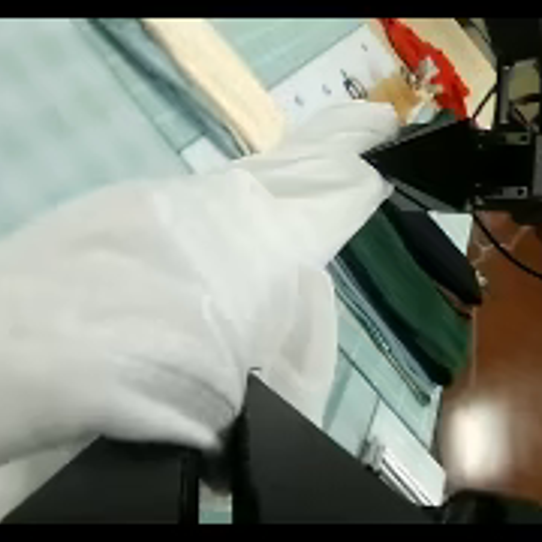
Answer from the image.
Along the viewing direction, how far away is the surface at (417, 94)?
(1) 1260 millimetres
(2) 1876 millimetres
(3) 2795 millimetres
2
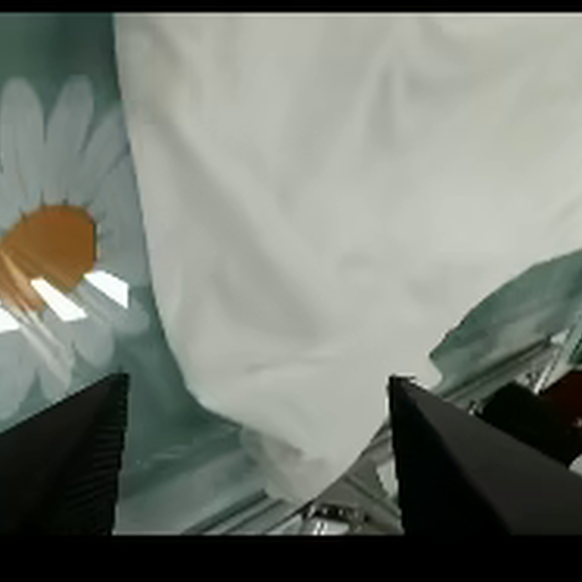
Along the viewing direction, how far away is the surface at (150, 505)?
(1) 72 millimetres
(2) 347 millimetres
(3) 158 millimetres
2
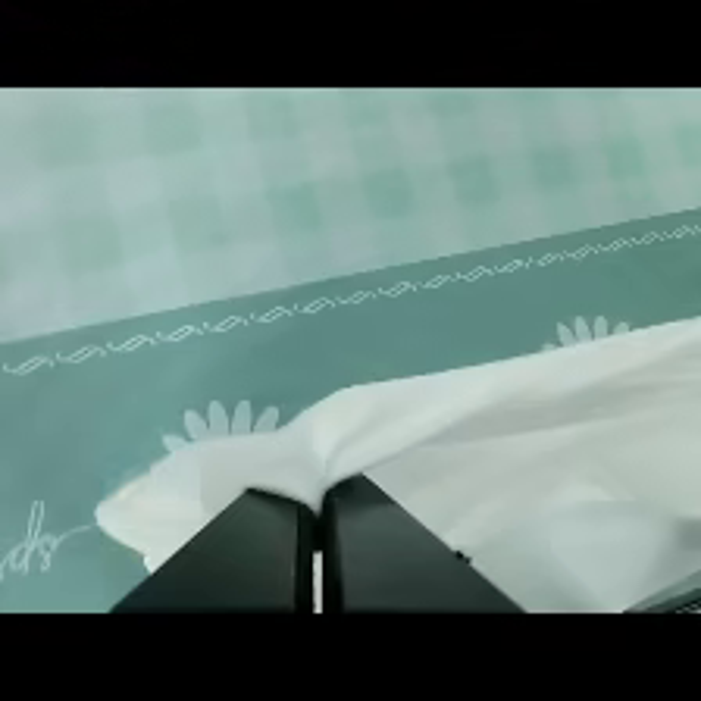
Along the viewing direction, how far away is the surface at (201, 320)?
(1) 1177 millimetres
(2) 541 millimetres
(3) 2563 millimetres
2
